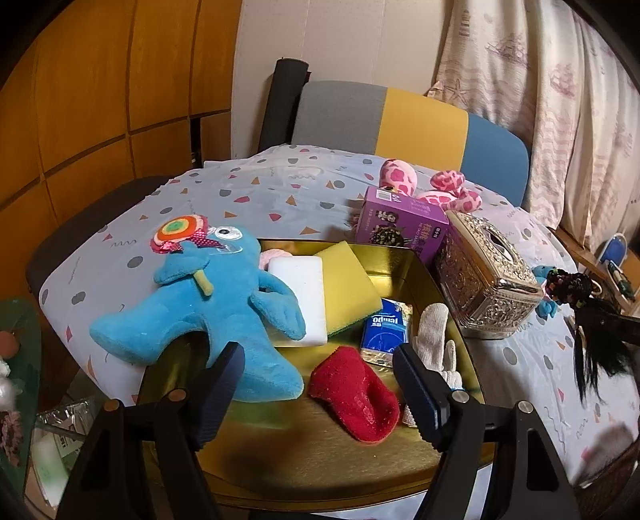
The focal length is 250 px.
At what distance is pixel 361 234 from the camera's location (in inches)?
13.11

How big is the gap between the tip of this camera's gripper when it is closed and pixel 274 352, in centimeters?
4.2

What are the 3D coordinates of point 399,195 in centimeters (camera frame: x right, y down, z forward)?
(11.9, -12.2, 32.9)

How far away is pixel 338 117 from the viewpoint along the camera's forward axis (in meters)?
0.89

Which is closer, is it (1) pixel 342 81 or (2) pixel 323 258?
(2) pixel 323 258

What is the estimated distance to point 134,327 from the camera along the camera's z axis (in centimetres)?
14.1

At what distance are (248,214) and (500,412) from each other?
18.54 inches

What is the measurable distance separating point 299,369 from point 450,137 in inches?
42.22

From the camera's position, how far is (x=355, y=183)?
2.034 feet

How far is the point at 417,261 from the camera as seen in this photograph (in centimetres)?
30.3

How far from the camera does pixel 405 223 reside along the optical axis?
1.002ft

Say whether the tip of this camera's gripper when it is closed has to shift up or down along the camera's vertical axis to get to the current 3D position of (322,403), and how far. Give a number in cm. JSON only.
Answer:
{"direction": "down", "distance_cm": 7.9}

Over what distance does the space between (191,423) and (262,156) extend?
2.842 ft

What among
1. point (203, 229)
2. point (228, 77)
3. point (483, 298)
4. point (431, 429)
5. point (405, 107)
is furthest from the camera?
point (228, 77)

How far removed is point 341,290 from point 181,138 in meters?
1.14

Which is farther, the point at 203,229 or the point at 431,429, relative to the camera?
the point at 203,229

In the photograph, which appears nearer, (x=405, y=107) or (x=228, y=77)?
(x=405, y=107)

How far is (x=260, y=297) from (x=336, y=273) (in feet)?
0.38

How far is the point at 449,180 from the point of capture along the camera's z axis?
388 millimetres

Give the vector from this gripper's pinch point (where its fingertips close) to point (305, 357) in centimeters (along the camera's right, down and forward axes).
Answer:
(-1.2, 4.5, 11.0)

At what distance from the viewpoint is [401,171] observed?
1.259ft

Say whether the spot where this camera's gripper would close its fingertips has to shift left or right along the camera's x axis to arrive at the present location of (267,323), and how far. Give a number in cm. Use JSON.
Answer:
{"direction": "left", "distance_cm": 3.8}

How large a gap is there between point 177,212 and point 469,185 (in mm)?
976

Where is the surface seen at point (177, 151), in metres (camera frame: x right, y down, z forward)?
(-0.658, -0.595, 0.897)

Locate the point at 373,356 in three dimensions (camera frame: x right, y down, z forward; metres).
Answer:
(0.054, 0.076, 0.230)

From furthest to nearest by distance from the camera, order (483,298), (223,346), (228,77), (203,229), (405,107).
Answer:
(228,77)
(405,107)
(483,298)
(203,229)
(223,346)

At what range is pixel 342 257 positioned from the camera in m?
0.29
